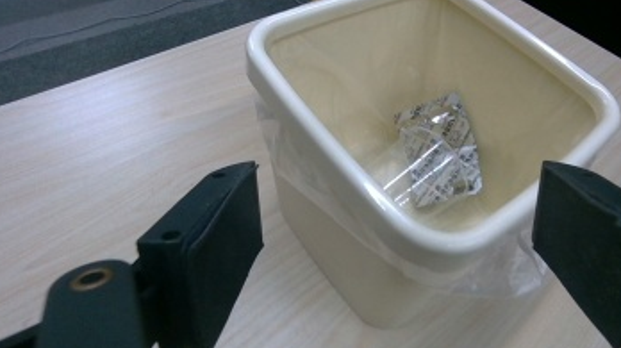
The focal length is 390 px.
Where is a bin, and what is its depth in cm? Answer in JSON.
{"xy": [397, 43], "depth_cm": 27.7}
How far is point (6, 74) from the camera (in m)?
1.223
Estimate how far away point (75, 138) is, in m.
0.323
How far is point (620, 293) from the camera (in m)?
0.070
